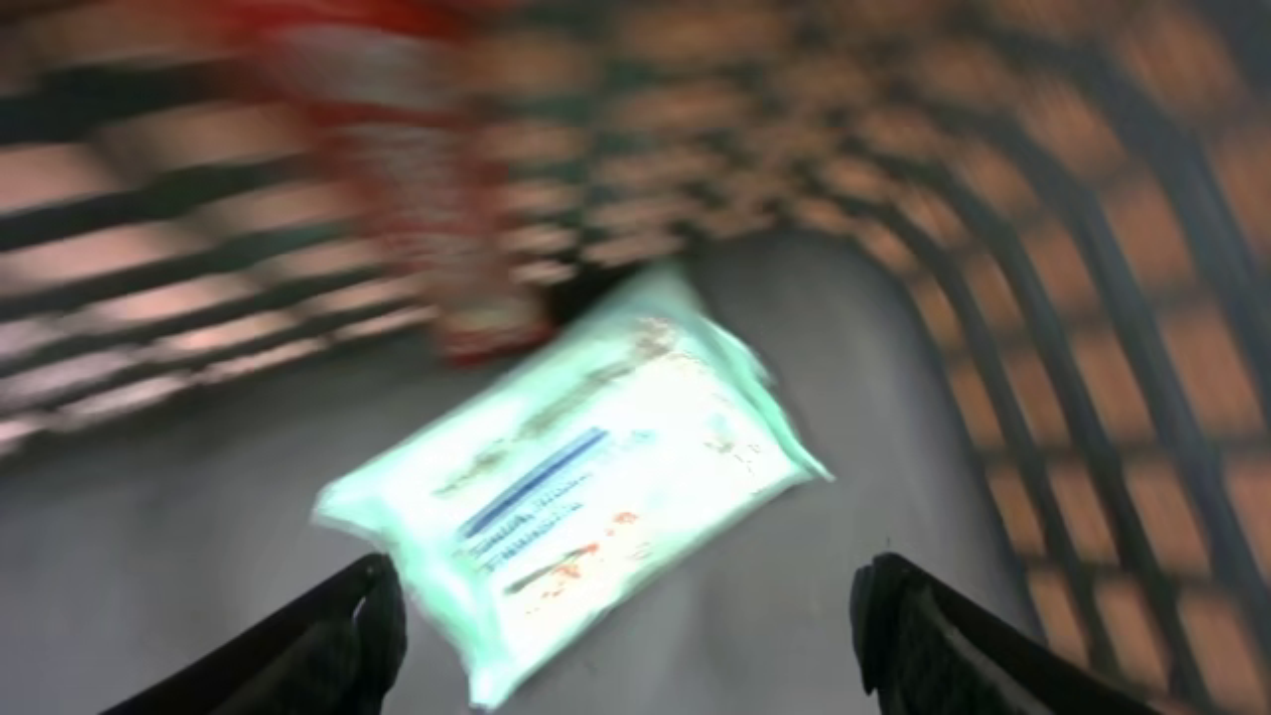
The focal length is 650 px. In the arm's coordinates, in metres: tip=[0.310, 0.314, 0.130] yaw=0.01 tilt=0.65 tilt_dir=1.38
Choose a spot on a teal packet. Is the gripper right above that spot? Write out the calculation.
Teal packet: pixel (559, 489)
Spot straight below the gripper: (586, 534)
Gap right in the picture ≈ -0.008 m
Gap up in the picture ≈ 0.012 m
Picture right, in the arm's axes = (cos(yaw), sin(yaw)) = (cos(0.01), sin(0.01)) = (1.000, 0.010)
Picture up, in the arm's axes = (-sin(yaw), cos(yaw)) = (-0.010, 1.000)
Move = gap right · picture right + gap up · picture up = -0.008 · (1.000, 0.010) + 0.012 · (-0.010, 1.000) = (-0.008, 0.012) m
Target = tip + move = (0.310, 0.314) + (-0.008, 0.012) = (0.302, 0.326) m
Length of the move = √((-0.008)² + 0.012²) = 0.014 m
Lined up (within 0.02 m)? 0.014 < 0.02, so yes
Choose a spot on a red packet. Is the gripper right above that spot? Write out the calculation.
Red packet: pixel (354, 58)
Spot straight below the gripper: (586, 534)
Gap right in the picture ≈ -0.040 m
Gap up in the picture ≈ 0.071 m
Picture right, in the arm's axes = (cos(yaw), sin(yaw)) = (cos(0.01), sin(0.01)) = (1.000, 0.010)
Picture up, in the arm's axes = (-sin(yaw), cos(yaw)) = (-0.010, 1.000)
Move = gap right · picture right + gap up · picture up = -0.040 · (1.000, 0.010) + 0.071 · (-0.010, 1.000) = (-0.041, 0.071) m
Target = tip + move = (0.310, 0.314) + (-0.041, 0.071) = (0.269, 0.385) m
Length of the move = √((-0.041)² + 0.071²) = 0.082 m
Lined up (within 0.02 m)? 0.082 ≥ 0.02, so no
